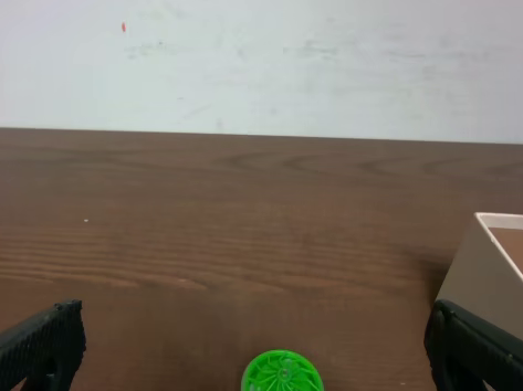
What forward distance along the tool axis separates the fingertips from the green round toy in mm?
85 millimeters
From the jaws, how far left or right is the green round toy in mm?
21 millimeters to the right
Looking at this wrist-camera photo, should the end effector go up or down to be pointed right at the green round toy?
down
